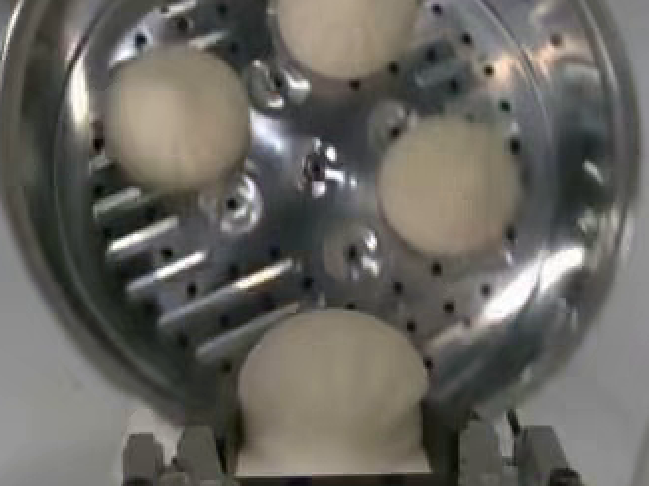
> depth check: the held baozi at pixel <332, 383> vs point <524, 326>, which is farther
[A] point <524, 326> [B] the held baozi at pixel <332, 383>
[A] point <524, 326>
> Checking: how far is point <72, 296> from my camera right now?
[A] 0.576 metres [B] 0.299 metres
[B] 0.299 metres
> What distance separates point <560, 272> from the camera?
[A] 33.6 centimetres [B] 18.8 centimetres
[A] 33.6 centimetres
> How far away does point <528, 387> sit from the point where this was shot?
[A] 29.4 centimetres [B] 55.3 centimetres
[A] 29.4 centimetres
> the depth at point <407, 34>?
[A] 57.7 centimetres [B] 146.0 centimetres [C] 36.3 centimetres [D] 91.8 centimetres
[C] 36.3 centimetres
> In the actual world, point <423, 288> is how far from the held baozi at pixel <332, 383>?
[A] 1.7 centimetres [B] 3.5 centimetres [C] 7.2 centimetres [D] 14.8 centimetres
[D] 14.8 centimetres
